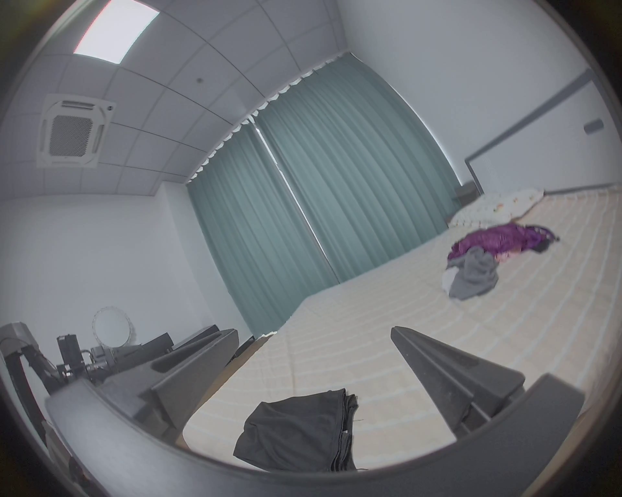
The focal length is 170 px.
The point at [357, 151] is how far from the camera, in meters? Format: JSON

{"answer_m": 1.589}

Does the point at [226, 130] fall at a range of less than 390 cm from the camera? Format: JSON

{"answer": true}

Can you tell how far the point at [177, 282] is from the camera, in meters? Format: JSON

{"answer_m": 2.022}

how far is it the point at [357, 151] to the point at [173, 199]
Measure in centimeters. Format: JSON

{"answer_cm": 271.6}

